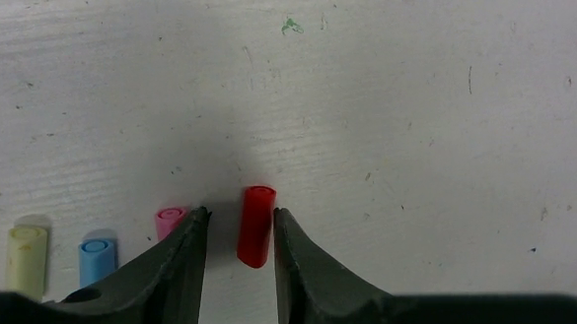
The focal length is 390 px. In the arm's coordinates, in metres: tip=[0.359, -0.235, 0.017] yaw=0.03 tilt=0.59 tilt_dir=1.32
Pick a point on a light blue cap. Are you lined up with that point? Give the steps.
Light blue cap: pixel (98, 252)
Going straight down, the gripper lands at: (246, 215)
Error right in the image: about -0.055 m
Error up in the image: about -0.009 m
Image right, in the arm's axes = (cos(yaw), sin(yaw)) = (cos(0.03), sin(0.03)) = (1.000, 0.030)
Image up, in the arm's axes = (-sin(yaw), cos(yaw)) = (-0.030, 1.000)
Move = error right * image right + error up * image up = -0.055 * (1.000, 0.030) + (-0.009) * (-0.030, 1.000) = (-0.055, -0.011) m
Goal = tip + move = (0.359, -0.235) + (-0.055, -0.011) = (0.304, -0.246) m
Length of the move = sqrt((-0.055)^2 + (-0.011)^2) = 0.056 m
Lined up (within 0.02 m)? 0.056 >= 0.02, so no
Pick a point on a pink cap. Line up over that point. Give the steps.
Pink cap: pixel (168, 218)
Going straight down, the gripper lands at: (246, 215)
Error right in the image: about -0.029 m
Error up in the image: about 0.001 m
Image right, in the arm's axes = (cos(yaw), sin(yaw)) = (cos(0.03), sin(0.03)) = (1.000, 0.030)
Image up, in the arm's axes = (-sin(yaw), cos(yaw)) = (-0.030, 1.000)
Move = error right * image right + error up * image up = -0.029 * (1.000, 0.030) + 0.001 * (-0.030, 1.000) = (-0.029, 0.000) m
Goal = tip + move = (0.359, -0.235) + (-0.029, 0.000) = (0.330, -0.235) m
Length of the move = sqrt((-0.029)^2 + 0.000^2) = 0.029 m
Lined up to begin with (within 0.02 m)? 0.029 >= 0.02, so no
